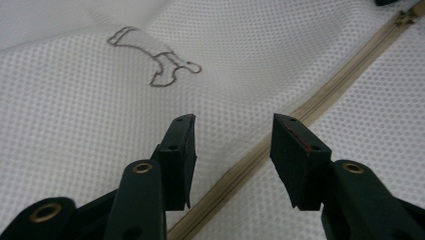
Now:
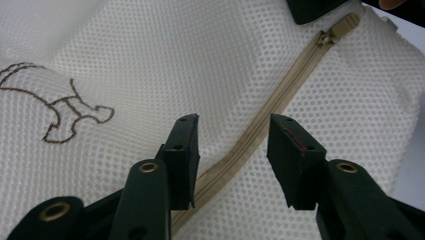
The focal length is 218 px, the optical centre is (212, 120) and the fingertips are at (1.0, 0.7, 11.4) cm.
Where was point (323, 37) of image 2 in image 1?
[402, 17]
